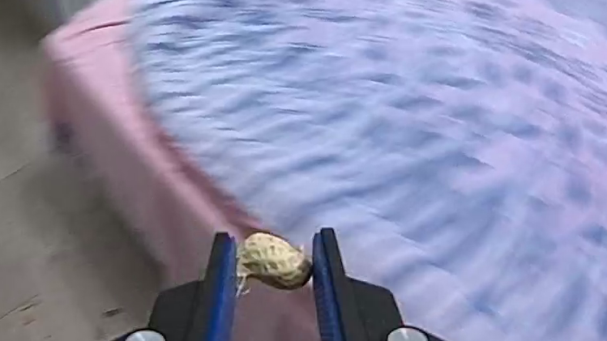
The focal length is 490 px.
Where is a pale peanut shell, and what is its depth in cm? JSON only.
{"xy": [275, 261], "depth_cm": 12.4}
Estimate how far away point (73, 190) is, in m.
1.191
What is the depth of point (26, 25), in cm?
182.2
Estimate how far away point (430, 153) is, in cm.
61.3
